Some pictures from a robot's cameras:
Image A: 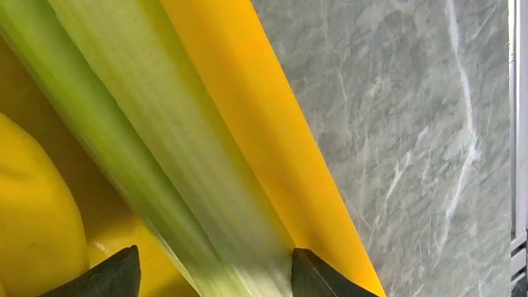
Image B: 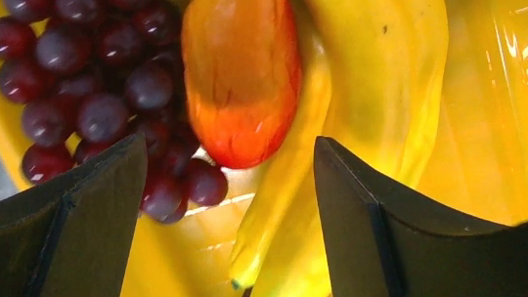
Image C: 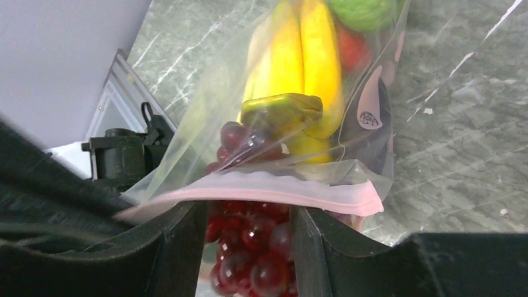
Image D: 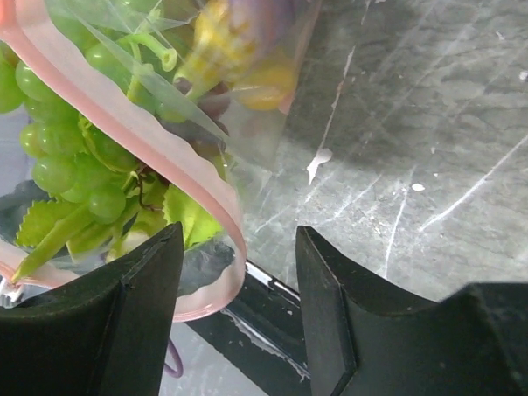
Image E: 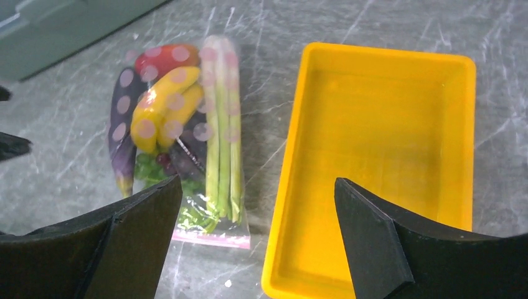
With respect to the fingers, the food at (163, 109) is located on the left.
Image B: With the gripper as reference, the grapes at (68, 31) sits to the left.
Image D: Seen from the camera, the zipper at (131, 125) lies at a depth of 12 cm.
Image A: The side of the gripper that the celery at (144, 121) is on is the left.
